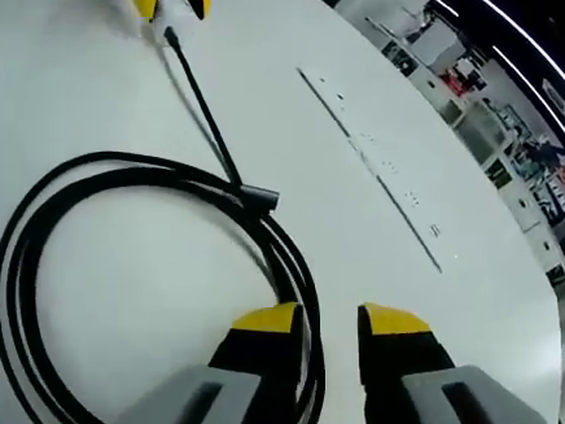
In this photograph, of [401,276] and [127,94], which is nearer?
[127,94]

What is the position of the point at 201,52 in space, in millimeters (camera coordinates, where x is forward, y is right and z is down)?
(241, -91, -160)

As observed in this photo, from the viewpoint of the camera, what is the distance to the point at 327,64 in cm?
40.5

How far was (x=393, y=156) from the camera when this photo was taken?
1.075 feet

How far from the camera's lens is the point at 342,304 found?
6.44 inches

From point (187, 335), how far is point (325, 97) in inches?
11.92

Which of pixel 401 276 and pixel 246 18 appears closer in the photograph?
pixel 401 276

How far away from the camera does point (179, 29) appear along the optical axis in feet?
0.63

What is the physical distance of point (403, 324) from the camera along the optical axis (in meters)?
0.09

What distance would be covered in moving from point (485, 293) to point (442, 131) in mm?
501

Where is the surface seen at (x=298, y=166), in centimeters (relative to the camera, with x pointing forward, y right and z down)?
(21.8, 1.3, -3.6)

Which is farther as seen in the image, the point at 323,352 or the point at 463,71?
the point at 463,71

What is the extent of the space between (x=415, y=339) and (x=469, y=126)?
6.566 feet

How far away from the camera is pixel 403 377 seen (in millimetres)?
61

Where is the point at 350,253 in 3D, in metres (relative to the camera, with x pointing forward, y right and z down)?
(0.193, 0.049, 0.031)

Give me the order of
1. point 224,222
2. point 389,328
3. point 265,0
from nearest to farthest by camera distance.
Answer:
point 389,328, point 224,222, point 265,0

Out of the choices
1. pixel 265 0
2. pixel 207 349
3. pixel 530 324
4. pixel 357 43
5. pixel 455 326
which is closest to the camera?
pixel 207 349

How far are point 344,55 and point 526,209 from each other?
1.95 metres

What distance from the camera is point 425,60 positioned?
6.011 feet

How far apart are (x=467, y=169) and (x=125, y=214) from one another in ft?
2.19

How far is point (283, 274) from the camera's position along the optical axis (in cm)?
14.8

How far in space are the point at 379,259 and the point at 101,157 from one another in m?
0.20

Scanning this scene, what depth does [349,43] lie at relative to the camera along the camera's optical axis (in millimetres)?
627
